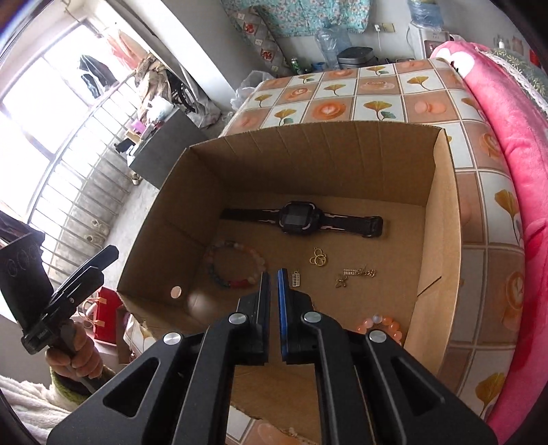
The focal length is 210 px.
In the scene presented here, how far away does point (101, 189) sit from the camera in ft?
5.913

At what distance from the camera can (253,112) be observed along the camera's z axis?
1.505 feet

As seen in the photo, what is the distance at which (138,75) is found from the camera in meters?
1.323

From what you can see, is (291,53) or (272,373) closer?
(272,373)

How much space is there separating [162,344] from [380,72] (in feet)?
1.897

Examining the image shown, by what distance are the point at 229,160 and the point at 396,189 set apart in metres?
0.208

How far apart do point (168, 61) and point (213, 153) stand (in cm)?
175.4

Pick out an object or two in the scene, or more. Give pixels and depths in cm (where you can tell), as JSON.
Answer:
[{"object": "railed window", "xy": [69, 154]}, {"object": "tile-pattern cloth", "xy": [377, 86], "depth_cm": 32.6}, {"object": "black watch", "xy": [301, 219], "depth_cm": 24.1}, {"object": "multicolour bead bracelet", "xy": [223, 246]}, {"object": "pink blanket", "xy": [514, 137]}, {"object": "orange bead bracelet", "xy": [384, 325]}]

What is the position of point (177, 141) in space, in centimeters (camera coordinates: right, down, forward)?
(-68.6, -61.3, 133.7)

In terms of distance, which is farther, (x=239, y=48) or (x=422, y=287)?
(x=239, y=48)

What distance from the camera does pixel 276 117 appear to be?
0.408 metres

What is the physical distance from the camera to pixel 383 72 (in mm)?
341

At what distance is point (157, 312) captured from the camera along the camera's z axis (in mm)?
204

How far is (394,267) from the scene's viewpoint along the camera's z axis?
18.1 centimetres

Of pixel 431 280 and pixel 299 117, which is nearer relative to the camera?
pixel 431 280

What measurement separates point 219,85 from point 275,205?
5.413ft

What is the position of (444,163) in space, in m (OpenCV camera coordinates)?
(0.119, -0.043, 0.104)

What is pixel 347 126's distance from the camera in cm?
15.5
